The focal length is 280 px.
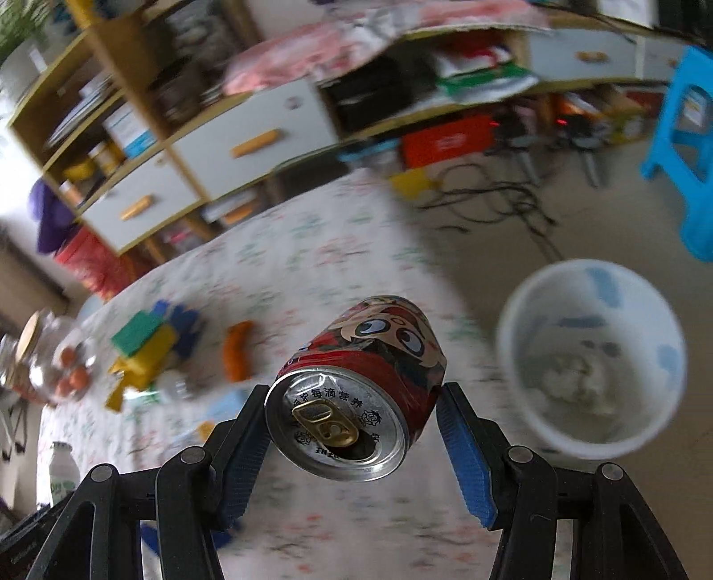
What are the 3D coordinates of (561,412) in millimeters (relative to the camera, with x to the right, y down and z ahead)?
(265, 143, 312)

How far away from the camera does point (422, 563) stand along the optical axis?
16.7 cm

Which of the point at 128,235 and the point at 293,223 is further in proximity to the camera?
the point at 128,235

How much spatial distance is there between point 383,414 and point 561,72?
106.5 centimetres

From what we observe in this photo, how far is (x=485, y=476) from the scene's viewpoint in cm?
6.4

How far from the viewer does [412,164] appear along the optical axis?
842 mm

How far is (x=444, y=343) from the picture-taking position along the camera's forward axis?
0.262 m

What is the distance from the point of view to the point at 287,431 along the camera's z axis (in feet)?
0.321

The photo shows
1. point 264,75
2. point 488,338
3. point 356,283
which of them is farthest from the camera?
point 264,75

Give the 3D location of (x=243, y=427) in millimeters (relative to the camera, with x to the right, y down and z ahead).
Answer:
(-33, 38, 84)

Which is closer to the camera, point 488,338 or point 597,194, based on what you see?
point 488,338

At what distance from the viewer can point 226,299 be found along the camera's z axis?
38.1 cm

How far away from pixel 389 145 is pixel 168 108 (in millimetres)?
623

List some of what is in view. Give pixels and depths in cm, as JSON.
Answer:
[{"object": "dented red cartoon can", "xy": [379, 353], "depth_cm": 9.7}, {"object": "white bin", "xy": [588, 286], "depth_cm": 26.3}]

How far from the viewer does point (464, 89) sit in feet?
2.022

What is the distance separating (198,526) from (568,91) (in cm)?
115.6

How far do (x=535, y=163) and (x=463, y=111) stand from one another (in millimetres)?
269

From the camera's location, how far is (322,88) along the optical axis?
0.618 metres
